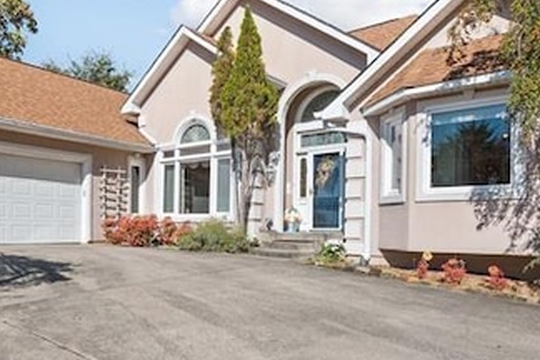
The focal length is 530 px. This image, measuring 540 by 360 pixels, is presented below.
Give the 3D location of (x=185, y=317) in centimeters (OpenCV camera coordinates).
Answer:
(-103, 166, 624)

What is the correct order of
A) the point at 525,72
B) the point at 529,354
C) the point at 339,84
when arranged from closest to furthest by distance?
the point at 529,354, the point at 525,72, the point at 339,84

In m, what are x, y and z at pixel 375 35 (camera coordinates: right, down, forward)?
(2.70, -3.86, 14.97)

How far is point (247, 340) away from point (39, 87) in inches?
510

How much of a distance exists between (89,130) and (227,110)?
4181mm

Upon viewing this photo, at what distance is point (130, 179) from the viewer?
16.4m

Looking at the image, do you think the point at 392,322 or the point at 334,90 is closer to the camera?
the point at 392,322

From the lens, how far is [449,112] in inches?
401

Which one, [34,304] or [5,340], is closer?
[5,340]

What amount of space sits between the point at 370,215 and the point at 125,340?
25.0 feet

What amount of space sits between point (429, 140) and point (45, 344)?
781cm

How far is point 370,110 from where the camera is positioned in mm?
11641

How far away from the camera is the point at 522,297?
359 inches

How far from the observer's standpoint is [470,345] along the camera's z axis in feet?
19.8

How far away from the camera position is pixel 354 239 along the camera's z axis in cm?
1210

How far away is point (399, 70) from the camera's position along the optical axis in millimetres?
11853

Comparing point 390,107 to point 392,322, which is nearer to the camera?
point 392,322

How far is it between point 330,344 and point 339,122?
25.1 ft

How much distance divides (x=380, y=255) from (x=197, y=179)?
623 centimetres

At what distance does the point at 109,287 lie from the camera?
768 cm

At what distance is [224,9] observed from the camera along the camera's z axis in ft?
50.7

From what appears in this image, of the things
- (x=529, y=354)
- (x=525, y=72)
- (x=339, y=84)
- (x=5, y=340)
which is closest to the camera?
(x=5, y=340)

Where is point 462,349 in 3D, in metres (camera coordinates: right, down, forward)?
(1.91, 1.74, 5.87)
